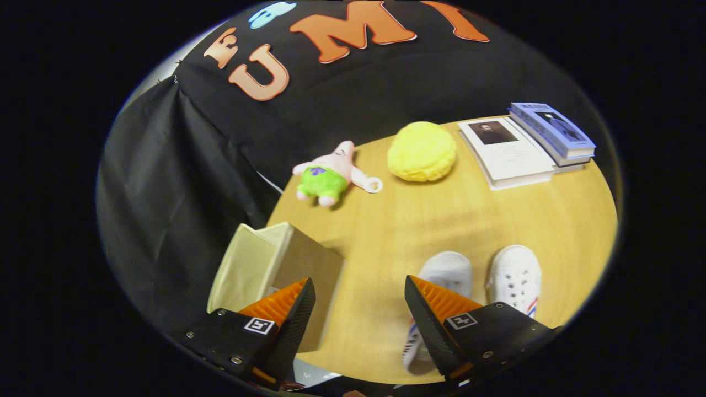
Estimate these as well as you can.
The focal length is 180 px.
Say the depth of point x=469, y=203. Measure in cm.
roughly 30.3 cm
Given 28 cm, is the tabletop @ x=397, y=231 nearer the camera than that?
no
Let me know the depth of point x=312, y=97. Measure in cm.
roughly 59.0 cm
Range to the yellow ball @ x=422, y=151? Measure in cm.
roughly 32.1 cm
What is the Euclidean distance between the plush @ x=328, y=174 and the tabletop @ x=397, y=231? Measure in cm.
roughly 23.4 cm
